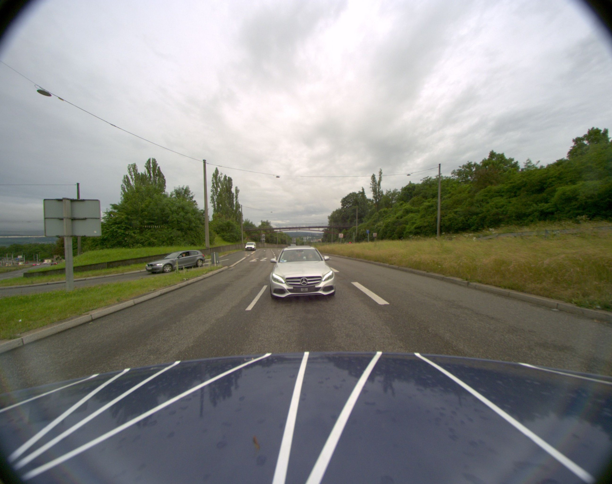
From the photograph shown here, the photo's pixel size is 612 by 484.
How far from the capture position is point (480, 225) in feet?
86.5

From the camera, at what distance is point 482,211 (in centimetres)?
2642

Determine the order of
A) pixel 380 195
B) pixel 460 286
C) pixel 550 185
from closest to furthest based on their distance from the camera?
pixel 460 286 < pixel 550 185 < pixel 380 195

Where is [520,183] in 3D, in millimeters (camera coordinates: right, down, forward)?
(25216, -7202, 25363)

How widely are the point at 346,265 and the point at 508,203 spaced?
23.0m

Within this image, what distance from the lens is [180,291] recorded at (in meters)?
8.20

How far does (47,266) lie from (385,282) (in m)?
32.3

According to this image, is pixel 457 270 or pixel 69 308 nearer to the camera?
pixel 69 308

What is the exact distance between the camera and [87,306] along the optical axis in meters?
5.84

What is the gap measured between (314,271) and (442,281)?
510cm

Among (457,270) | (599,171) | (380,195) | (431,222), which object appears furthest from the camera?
(380,195)

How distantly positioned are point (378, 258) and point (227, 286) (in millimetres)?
9987

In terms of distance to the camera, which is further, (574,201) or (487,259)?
(574,201)

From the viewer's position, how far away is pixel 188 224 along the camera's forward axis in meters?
29.2

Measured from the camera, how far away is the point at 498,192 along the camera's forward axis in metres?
27.8

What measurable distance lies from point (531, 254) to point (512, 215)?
71.4 ft

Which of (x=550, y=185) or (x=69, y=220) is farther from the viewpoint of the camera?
(x=550, y=185)

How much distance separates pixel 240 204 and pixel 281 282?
2787 inches

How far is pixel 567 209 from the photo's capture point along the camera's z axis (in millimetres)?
18497

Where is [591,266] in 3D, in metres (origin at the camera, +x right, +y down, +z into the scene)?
(6.24, 0.48, 4.71)

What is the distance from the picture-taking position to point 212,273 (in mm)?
11941

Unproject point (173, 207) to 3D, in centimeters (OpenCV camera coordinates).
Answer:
(-1780, -486, 2859)

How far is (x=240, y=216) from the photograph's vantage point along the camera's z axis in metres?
70.7
